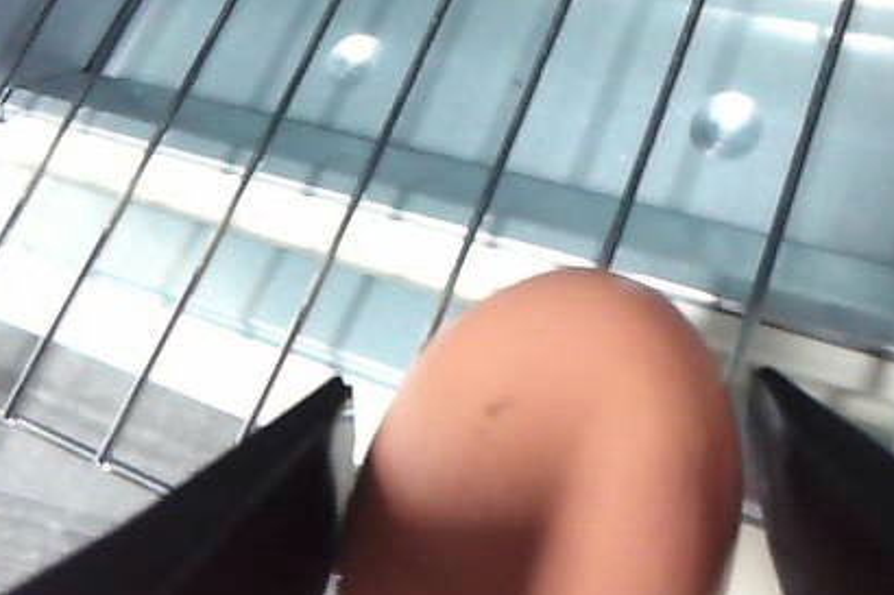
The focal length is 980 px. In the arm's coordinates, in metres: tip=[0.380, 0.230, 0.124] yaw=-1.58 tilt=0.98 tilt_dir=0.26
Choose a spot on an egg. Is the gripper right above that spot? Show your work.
Egg: pixel (539, 530)
Spot straight below the gripper: (557, 405)
Offset right in the picture ~ 0.006 m
Offset up in the picture ~ -0.019 m
Picture right, in the arm's axes = (cos(yaw), sin(yaw)) = (cos(-1.58), sin(-1.58)) = (-0.009, -1.000)
Picture up, in the arm's axes = (-sin(yaw), cos(yaw)) = (1.000, -0.009)
Move = offset right * picture right + offset up * picture up = 0.006 * (-0.009, -1.000) + (-0.019) * (1.000, -0.009) = (-0.019, -0.006) m
Goal = tip + move = (0.380, 0.230) + (-0.019, -0.006) = (0.361, 0.224) m
Length of the move = sqrt((-0.019)**2 + (-0.006)**2) = 0.01992 m
Lined up (within 0.02 m)? 0.01992 < 0.02, so yes
